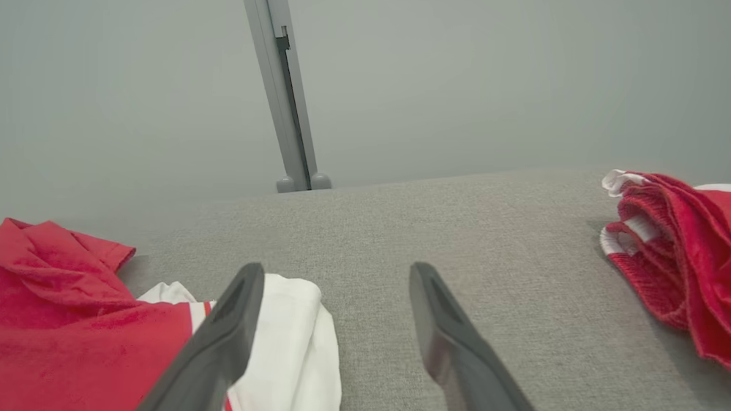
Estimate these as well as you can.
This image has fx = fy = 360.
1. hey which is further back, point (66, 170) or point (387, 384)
Point (66, 170)
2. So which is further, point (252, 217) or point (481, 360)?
Point (252, 217)
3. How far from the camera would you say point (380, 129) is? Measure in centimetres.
70.1 centimetres
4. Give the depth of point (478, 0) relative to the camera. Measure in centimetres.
59.5 centimetres
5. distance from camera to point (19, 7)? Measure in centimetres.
56.9 centimetres
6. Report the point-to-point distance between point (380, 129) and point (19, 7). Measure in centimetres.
65.7 centimetres
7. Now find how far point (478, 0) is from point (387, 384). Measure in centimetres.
59.7 centimetres
